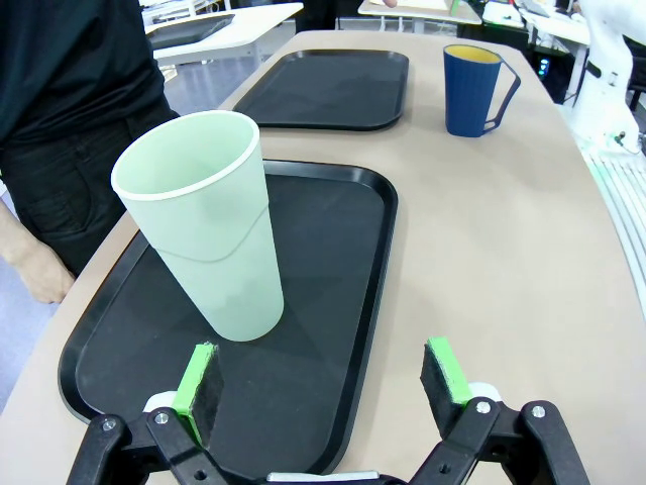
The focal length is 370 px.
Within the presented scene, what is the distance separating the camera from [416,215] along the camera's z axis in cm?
36.9

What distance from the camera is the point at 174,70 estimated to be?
307.4cm

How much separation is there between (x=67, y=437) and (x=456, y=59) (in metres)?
0.57

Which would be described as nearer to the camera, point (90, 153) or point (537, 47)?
point (90, 153)

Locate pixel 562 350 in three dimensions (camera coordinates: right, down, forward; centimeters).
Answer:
(20.1, 8.5, 25.1)

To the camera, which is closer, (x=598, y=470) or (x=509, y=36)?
(x=598, y=470)

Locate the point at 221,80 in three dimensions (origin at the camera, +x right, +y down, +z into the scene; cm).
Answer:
(-86.6, -144.9, 283.3)

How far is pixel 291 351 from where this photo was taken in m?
0.28

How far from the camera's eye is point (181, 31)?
3.516 ft

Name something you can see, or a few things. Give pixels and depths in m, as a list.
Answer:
- mug (474, 91): 0.404 m

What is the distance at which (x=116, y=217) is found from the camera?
0.50m

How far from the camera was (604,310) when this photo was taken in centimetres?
26.9

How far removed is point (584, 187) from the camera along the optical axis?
0.39m

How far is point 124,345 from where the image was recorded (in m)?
0.29

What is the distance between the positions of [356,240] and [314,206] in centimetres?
6.7

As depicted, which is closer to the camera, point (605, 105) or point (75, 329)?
point (75, 329)

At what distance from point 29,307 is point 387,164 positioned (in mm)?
1901

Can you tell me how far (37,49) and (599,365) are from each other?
65.4 centimetres
